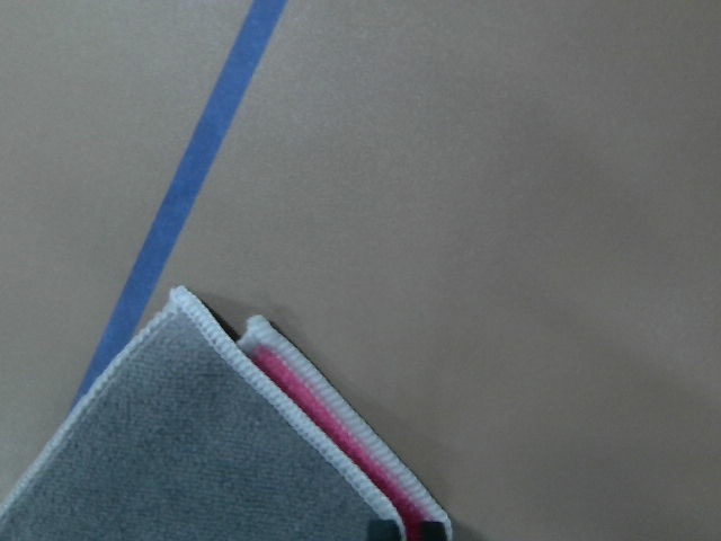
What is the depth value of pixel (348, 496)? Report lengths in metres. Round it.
0.16 m
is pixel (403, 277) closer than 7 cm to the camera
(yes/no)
no
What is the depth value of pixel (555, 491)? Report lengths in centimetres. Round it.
16 cm
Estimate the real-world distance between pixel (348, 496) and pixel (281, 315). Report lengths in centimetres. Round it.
6 cm
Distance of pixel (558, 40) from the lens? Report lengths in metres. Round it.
0.15 m
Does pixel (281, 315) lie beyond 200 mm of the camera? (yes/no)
no
